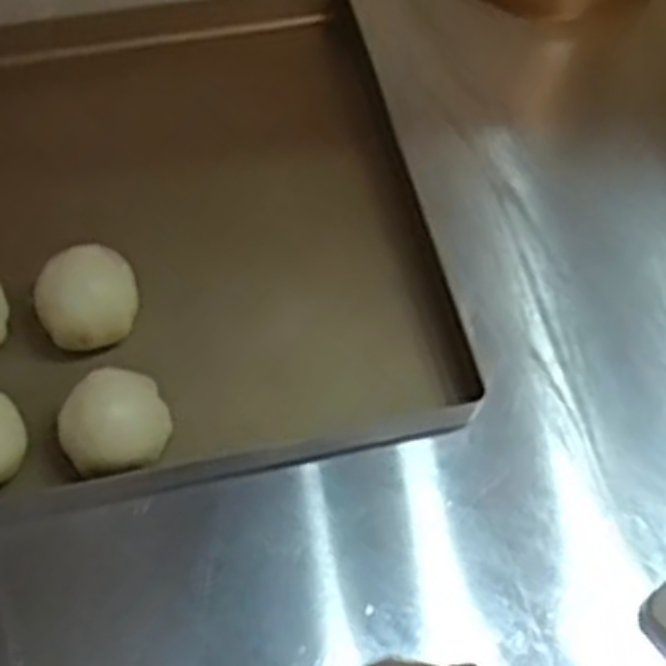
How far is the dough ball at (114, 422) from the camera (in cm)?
50.0
